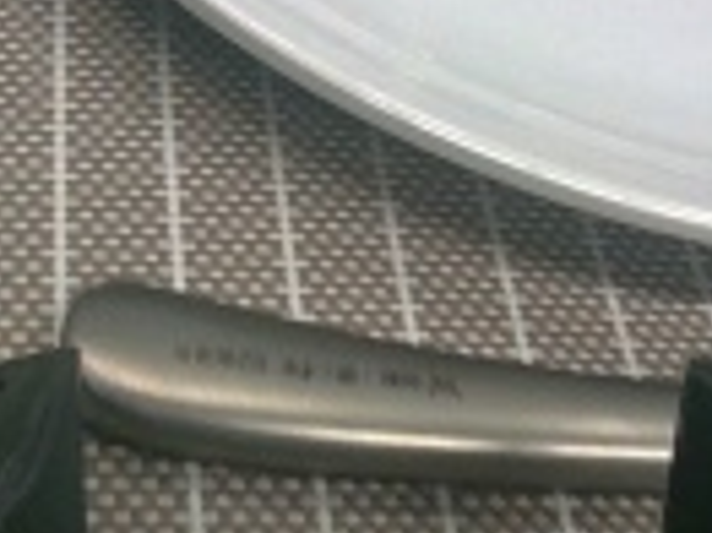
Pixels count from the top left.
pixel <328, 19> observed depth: 13.8 centimetres
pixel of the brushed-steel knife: <644, 421>
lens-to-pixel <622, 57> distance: 16.5 centimetres
